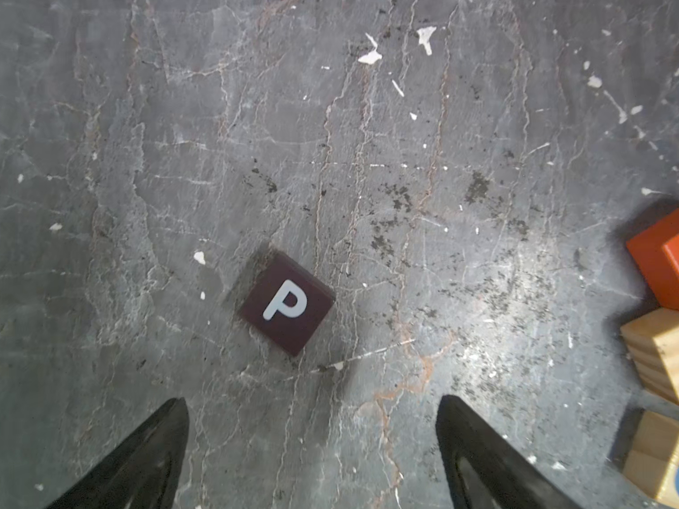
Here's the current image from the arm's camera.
Is the gap between the fingertips and the block located at (661, 466) smaller than 34cm? (yes/no) -> Yes
